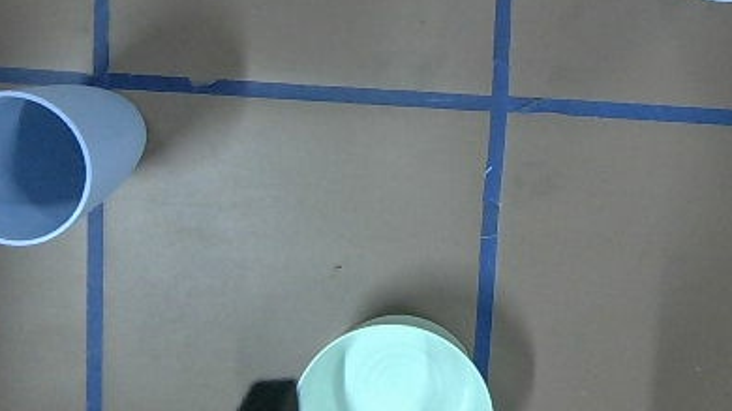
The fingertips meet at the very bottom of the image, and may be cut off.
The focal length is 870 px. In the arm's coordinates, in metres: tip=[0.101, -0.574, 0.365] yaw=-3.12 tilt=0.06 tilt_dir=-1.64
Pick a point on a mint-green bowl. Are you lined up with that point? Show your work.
Mint-green bowl: pixel (393, 398)
Going straight down, the gripper lands at: (518, 150)
Offset right in the picture ~ -0.082 m
Offset up in the picture ~ -0.157 m
Picture right, in the arm's axes = (cos(yaw), sin(yaw)) = (cos(-3.12), sin(-3.12)) = (-1.000, -0.022)
Picture up, in the arm's axes = (-sin(yaw), cos(yaw)) = (0.022, -1.000)
Move = offset right * picture right + offset up * picture up = -0.082 * (-1.000, -0.022) + (-0.157) * (0.022, -1.000) = (0.079, 0.159) m
Goal = tip + move = (0.101, -0.574) + (0.079, 0.159) = (0.180, -0.415) m
Length of the move = sqrt(0.079**2 + 0.159**2) = 0.178 m
Lined up (within 0.02 m)? 0.178 >= 0.02, so no
